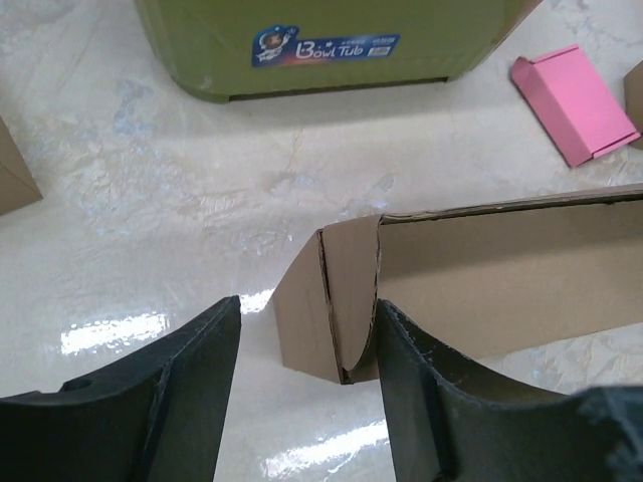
front-most of the cardboard rectangle seen at 581,115, the box seen at 518,275 = box
the cardboard rectangle seen at 581,115 span (cm) = 12.9
